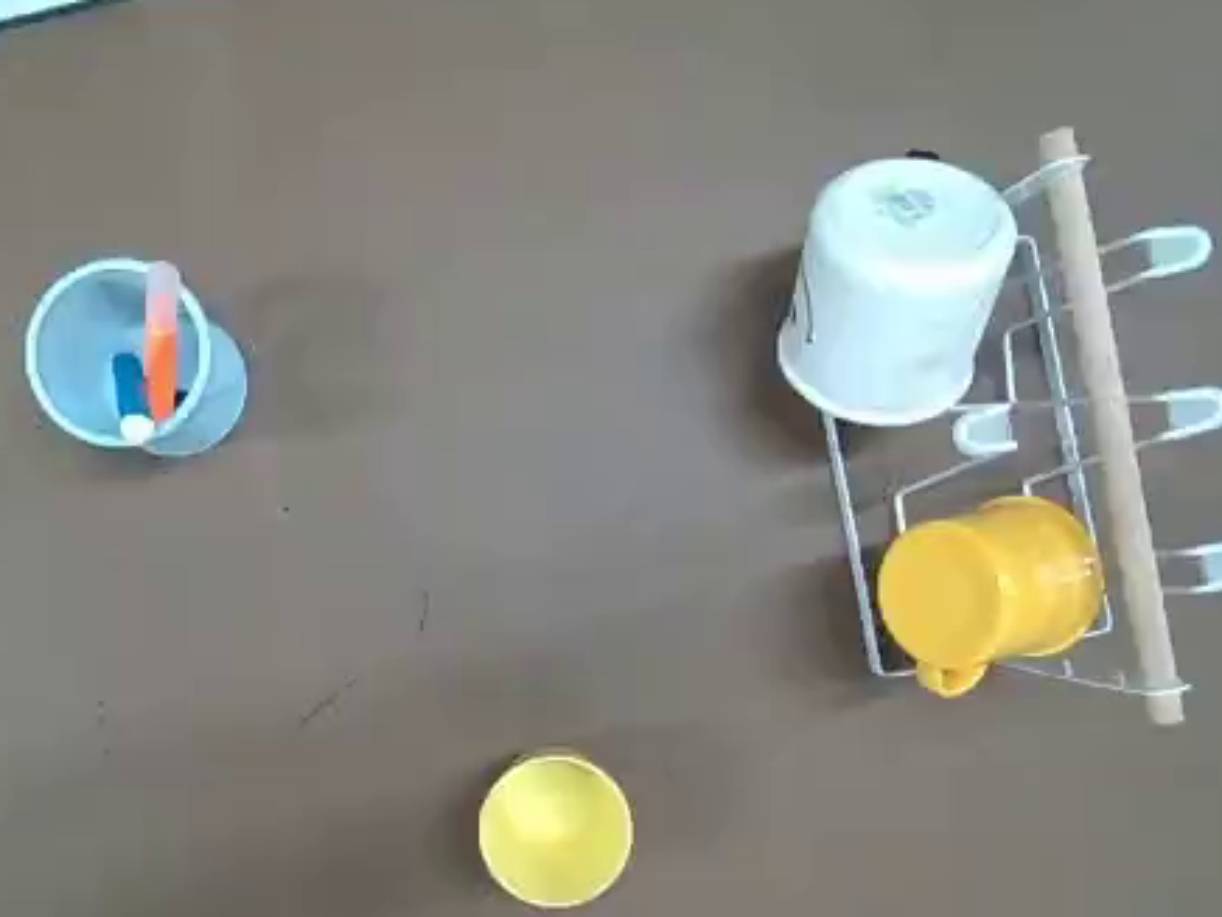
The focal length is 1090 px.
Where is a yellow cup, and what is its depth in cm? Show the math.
Location: (559, 828)
Edges: (477, 831), (634, 831)
Span in the image = 634 − 477 = 157 px
Actual span ≈ 7.9 cm
Depth = focal length × actual span / span in the image = 1090 × 7.9 / 157 = 54.8 cm
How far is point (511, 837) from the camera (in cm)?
56.8
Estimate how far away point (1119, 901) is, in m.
0.617
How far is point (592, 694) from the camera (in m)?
0.619
